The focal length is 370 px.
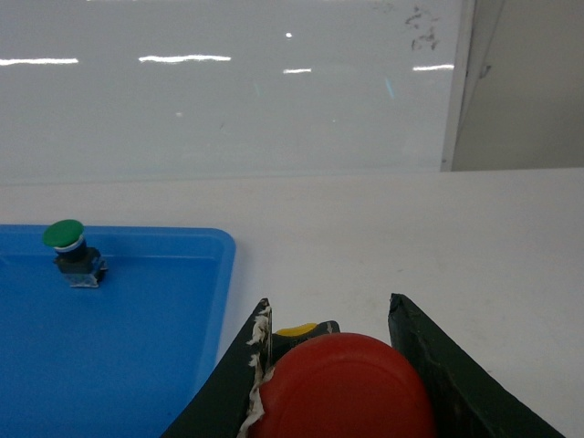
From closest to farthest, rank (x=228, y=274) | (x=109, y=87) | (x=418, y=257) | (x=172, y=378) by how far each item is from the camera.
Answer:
(x=172, y=378), (x=228, y=274), (x=418, y=257), (x=109, y=87)

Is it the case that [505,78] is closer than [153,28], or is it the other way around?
[153,28]

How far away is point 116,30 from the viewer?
1.571ft

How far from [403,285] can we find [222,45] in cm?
39.4

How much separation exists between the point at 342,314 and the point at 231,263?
0.130m

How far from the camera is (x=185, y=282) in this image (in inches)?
16.09

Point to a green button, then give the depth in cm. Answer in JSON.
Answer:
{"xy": [67, 251], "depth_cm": 36.0}

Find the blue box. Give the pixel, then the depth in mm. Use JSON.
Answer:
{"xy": [138, 318], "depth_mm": 373}

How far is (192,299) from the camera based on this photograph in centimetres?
39.2

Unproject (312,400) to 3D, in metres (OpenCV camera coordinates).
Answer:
(0.002, 0.031, 0.067)

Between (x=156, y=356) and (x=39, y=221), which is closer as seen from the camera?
(x=156, y=356)

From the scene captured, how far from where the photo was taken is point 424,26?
513 millimetres

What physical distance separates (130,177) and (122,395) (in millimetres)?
360

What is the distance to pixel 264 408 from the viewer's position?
6.7 centimetres

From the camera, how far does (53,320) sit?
369 mm

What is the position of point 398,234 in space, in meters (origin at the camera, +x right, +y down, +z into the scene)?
(0.127, 0.008, 0.478)

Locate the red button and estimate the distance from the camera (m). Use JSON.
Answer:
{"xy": [341, 392], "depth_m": 0.068}

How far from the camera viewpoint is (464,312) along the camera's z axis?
39.0 cm

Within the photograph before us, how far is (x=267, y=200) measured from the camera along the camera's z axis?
52.7 centimetres

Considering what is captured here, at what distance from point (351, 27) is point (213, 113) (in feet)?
0.749
